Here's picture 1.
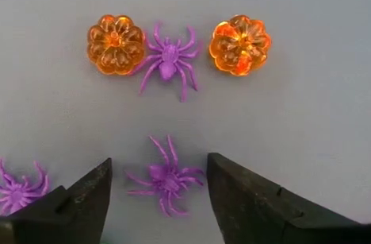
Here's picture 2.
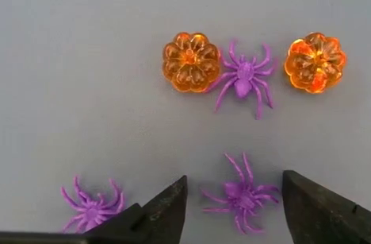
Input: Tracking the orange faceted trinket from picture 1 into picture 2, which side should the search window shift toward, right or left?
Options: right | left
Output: right
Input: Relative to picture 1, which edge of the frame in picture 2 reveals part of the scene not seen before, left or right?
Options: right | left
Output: left
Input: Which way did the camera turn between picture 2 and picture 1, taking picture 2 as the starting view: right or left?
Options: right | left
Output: right
